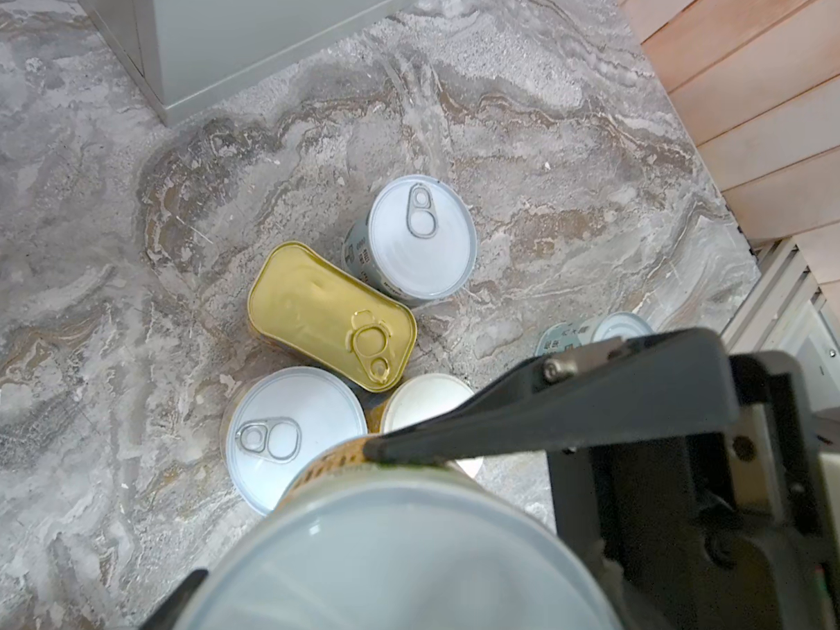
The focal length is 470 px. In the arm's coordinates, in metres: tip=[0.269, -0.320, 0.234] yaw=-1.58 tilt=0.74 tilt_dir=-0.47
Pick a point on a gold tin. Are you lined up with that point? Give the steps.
Gold tin: pixel (315, 308)
Where the gripper would land if lowered straight down: (392, 593)
Error right in the image: about 0.022 m (as if seen from straight overhead; perspective puts the point's pixel left of the landing spot)
Error up in the image: about 0.090 m
Image right, in the arm's axes = (cos(yaw), sin(yaw)) = (cos(-1.58), sin(-1.58)) = (-0.009, -1.000)
Image up, in the arm's axes = (-sin(yaw), cos(yaw)) = (1.000, -0.009)
Move = error right * image right + error up * image up = 0.022 * (-0.009, -1.000) + 0.090 * (1.000, -0.009) = (0.090, -0.023) m
Target = tip + move = (0.269, -0.320) + (0.090, -0.023) = (0.359, -0.343) m
Length of the move = sqrt(0.090^2 + (-0.023)^2) = 0.093 m
Lined up (within 0.02 m)? 0.093 >= 0.02, so no
